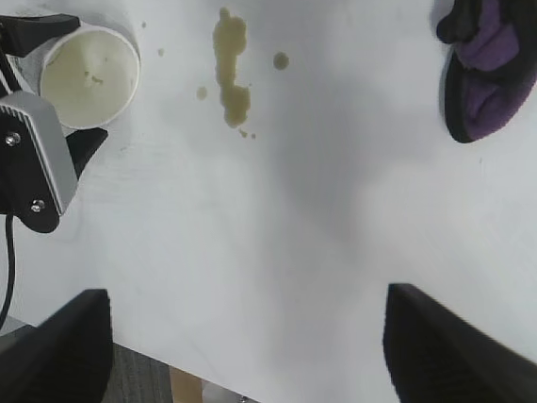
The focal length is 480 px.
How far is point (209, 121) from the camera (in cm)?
38.3
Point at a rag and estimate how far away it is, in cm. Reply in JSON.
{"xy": [490, 58], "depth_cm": 22.5}
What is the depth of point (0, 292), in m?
0.626
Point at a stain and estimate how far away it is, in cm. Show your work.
Position in the image: (234, 76)
Endpoints: (228, 9), (235, 128)
Span in pixels = √((235 − 228)² + (128 − 9)²) = 119 px
True span ≈ 8.5 cm
Distance from the camera = focal length × true span / span in pixels = 480 × 8.5 / 119 = 34.3 cm
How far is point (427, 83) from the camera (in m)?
0.285
